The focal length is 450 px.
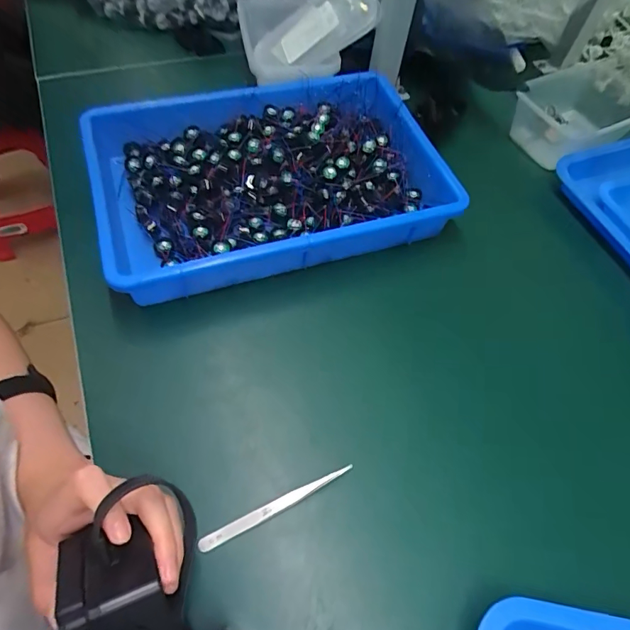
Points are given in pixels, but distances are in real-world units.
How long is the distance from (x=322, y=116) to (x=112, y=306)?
32.1 centimetres

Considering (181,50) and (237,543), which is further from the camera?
(181,50)

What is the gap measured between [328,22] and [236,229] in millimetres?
303

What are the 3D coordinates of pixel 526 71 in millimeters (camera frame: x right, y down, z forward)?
(317, -365, 675)

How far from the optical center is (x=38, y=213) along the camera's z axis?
1214 millimetres

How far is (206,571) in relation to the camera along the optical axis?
0.336 m

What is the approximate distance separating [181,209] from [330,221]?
159mm

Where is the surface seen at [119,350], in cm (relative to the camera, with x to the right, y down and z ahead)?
(-18.2, 3.3, 42.0)

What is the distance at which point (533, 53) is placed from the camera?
2.317 ft

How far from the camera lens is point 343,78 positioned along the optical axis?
0.561 meters

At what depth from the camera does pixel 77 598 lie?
0.733 ft

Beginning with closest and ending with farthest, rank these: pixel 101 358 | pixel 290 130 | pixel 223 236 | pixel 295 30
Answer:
1. pixel 101 358
2. pixel 223 236
3. pixel 290 130
4. pixel 295 30

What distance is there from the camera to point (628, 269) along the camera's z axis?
525 mm

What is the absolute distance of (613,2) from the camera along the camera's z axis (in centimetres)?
70.0

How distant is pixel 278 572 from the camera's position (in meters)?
0.338

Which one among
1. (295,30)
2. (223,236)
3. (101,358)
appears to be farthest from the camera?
(295,30)

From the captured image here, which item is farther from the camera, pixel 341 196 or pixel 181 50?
pixel 181 50

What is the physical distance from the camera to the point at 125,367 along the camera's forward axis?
0.411 m

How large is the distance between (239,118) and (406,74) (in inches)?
11.98

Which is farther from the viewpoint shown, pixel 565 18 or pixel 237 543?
pixel 565 18

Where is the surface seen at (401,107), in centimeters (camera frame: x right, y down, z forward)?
(10.4, -24.9, 54.1)

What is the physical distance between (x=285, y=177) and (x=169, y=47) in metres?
0.358

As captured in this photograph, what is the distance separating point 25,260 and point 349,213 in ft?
3.696
